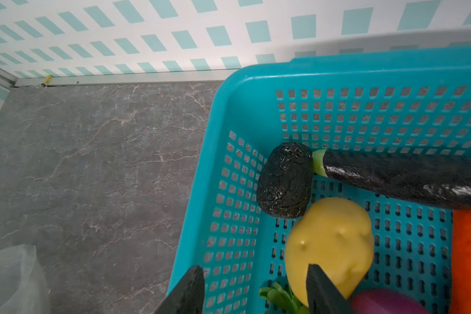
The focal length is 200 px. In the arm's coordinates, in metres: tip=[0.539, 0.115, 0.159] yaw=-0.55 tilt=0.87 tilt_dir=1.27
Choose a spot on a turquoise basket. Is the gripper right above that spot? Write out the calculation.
Turquoise basket: pixel (455, 101)
Spot straight below the gripper: (281, 264)
Gap right in the image ≈ 0.138 m
Gap up in the image ≈ 0.106 m
Image right, in the arm's axes = (cos(yaw), sin(yaw)) = (cos(-0.55), sin(-0.55)) = (0.853, -0.523)
Image up, in the arm's axes = (-sin(yaw), cos(yaw)) = (0.523, 0.853)
Move = gap right × image right + gap up × image up = 0.138 × (0.853, -0.523) + 0.106 × (0.523, 0.853) = (0.173, 0.018) m
Target = tip + move = (0.539, 0.115) + (0.173, 0.018) = (0.712, 0.133) m
Distance to move = √(0.173² + 0.018²) = 0.174 m
Lined up (within 0.02 m)? 0.174 ≥ 0.02, so no
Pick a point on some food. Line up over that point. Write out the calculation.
Food: pixel (331, 236)
Spot straight below the gripper: (281, 264)
Gap right in the image ≈ 0.043 m
Gap up in the image ≈ 0.020 m
Image right, in the arm's axes = (cos(yaw), sin(yaw)) = (cos(-0.55), sin(-0.55)) = (0.853, -0.523)
Image up, in the arm's axes = (-sin(yaw), cos(yaw)) = (0.523, 0.853)
Move = gap right × image right + gap up × image up = 0.043 × (0.853, -0.523) + 0.020 × (0.523, 0.853) = (0.047, -0.005) m
Target = tip + move = (0.539, 0.115) + (0.047, -0.005) = (0.586, 0.110) m
Distance to move = √(0.047² + (-0.005)²) = 0.047 m
Lined up before moving (within 0.02 m)? 0.047 ≥ 0.02, so no
